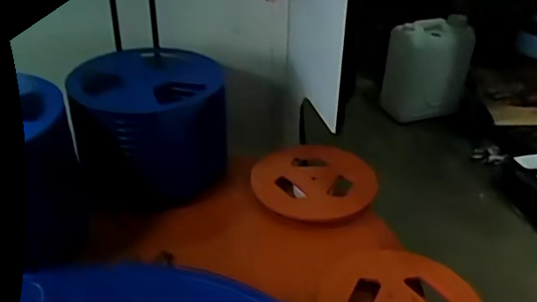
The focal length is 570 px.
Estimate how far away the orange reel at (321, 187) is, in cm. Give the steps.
Endpoints: (250, 183), (378, 183)
Real size ~ 27.6 cm
Apparent size = 378 - 250 = 128 px
Depth = focal length * real size / apparent size = 570 * 27.6 / 128 = 122.9 cm
